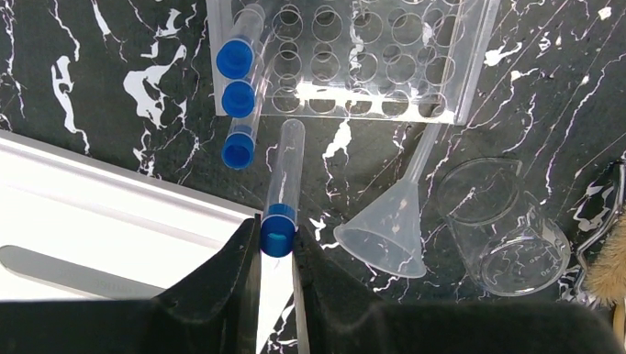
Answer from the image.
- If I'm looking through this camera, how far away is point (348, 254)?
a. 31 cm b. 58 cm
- a.
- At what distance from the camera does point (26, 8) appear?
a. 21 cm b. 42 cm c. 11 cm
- a.
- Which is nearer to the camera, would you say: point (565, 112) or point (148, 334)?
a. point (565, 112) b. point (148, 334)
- b.
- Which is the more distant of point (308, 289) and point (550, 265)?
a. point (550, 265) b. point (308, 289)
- a.
